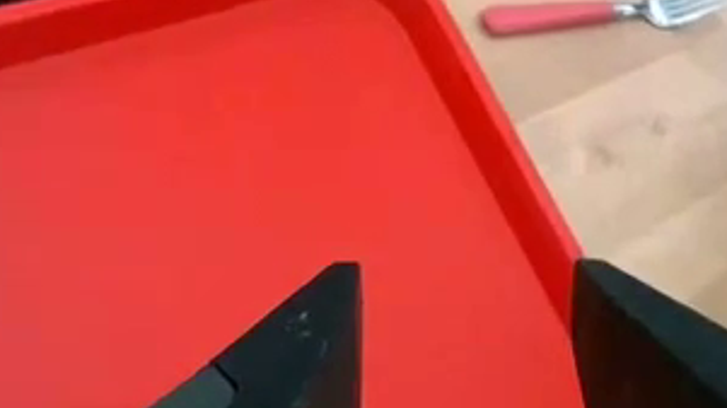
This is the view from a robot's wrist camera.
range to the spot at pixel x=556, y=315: 43 cm.
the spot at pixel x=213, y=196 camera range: 39 cm.
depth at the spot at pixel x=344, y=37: 44 cm.
